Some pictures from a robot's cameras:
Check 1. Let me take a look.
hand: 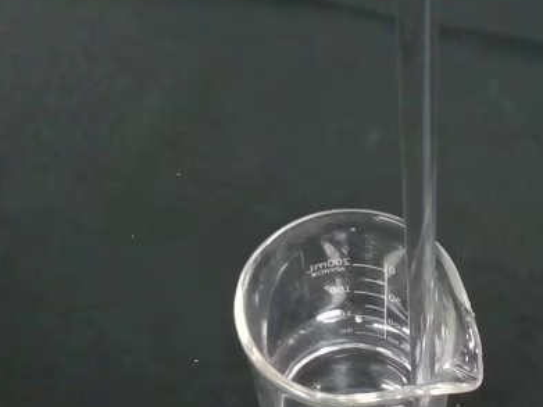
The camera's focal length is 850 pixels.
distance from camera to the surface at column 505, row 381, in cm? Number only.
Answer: 32.8
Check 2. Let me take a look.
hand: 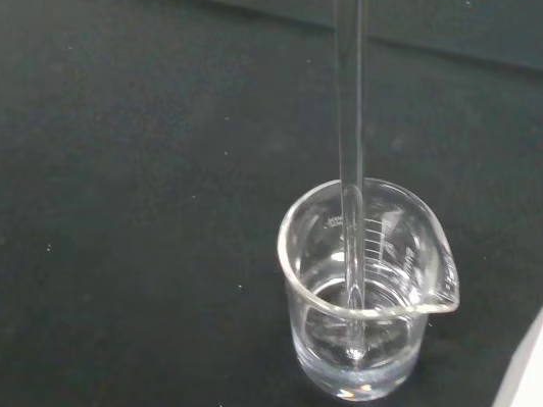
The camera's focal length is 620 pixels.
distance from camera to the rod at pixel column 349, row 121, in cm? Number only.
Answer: 41.9
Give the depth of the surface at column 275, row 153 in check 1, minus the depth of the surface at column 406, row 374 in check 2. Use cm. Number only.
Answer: 10.2
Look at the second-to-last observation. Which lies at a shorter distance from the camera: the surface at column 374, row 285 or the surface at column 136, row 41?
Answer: surface at column 374, row 285
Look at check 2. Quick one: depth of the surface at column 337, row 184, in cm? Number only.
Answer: 27.5
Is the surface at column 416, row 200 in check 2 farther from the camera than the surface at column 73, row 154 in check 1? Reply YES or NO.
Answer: NO.
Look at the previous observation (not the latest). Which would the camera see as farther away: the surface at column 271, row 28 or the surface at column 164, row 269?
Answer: surface at column 271, row 28
